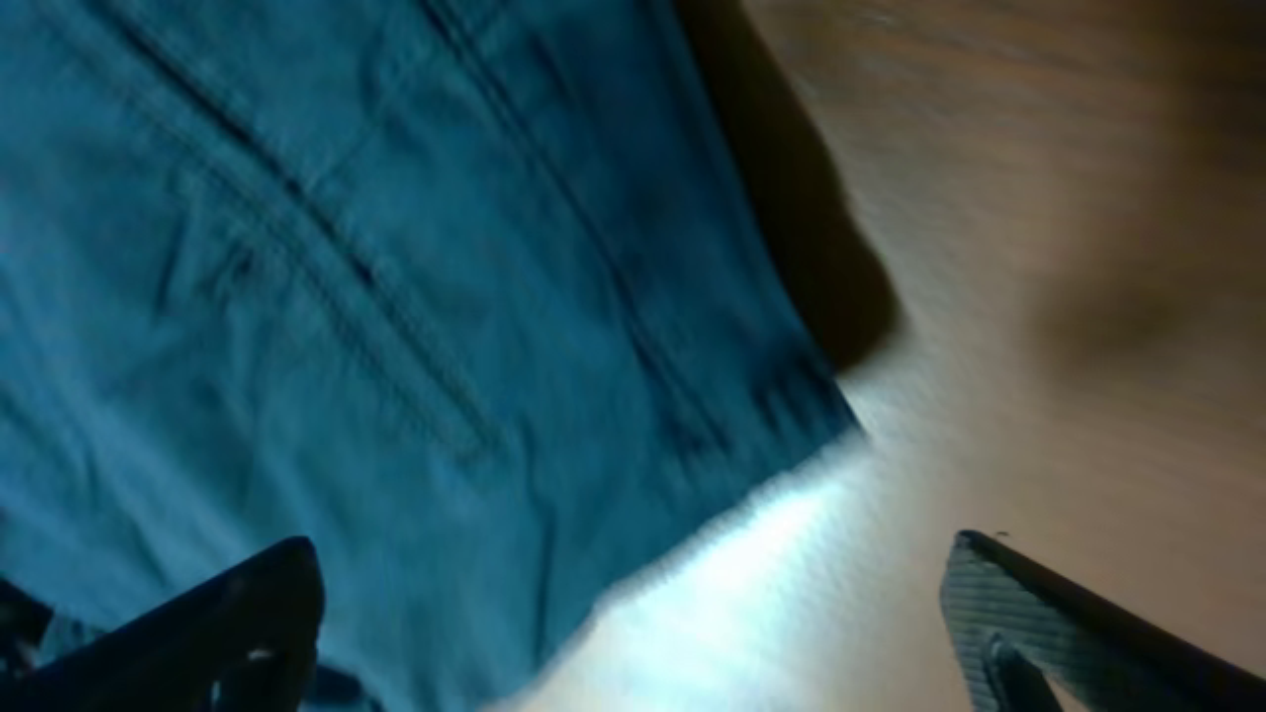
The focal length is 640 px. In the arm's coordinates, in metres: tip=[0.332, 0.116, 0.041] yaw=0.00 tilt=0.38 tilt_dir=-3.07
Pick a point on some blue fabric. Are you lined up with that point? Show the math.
Blue fabric: pixel (402, 329)
Spot straight below the gripper: (723, 405)
Error right in the picture ≈ -0.072 m
Error up in the picture ≈ 0.013 m
Picture right, in the arm's axes = (cos(yaw), sin(yaw)) = (cos(0.00), sin(0.00)) = (1.000, 0.000)
Picture up, in the arm's axes = (-sin(yaw), cos(yaw)) = (0.000, 1.000)
Move = error right × picture right + error up × picture up = -0.072 × (1.000, 0.000) + 0.013 × (0.000, 1.000) = (-0.072, 0.013) m
Target = tip + move = (0.332, 0.116) + (-0.072, 0.013) = (0.260, 0.129) m
Length of the move = √((-0.072)² + 0.013²) = 0.073 m
Lined up (within 0.02 m)? 0.073 ≥ 0.02, so no
